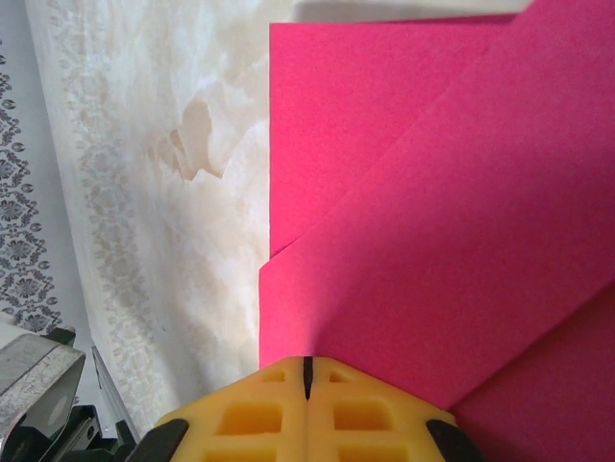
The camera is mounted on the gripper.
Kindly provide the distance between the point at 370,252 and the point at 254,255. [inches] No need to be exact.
Approximately 2 inches
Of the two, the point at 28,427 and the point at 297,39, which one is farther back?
The point at 28,427
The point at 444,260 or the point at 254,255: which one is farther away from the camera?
The point at 254,255
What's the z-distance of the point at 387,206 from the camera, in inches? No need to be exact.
Approximately 3 inches
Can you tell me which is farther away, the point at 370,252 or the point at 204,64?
The point at 204,64
